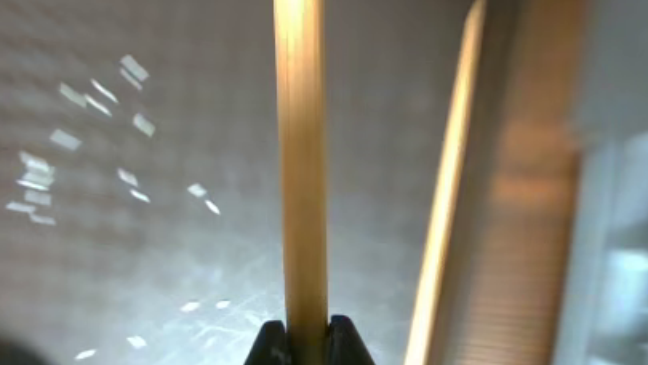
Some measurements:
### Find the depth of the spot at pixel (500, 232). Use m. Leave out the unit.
0.242

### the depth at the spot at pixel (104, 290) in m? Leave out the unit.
0.261

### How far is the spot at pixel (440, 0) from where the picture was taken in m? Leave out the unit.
0.235

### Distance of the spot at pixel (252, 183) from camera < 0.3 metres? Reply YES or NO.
YES

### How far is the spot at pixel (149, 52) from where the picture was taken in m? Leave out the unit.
0.249

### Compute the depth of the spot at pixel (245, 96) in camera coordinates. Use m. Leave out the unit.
0.246

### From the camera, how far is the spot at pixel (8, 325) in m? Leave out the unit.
0.268

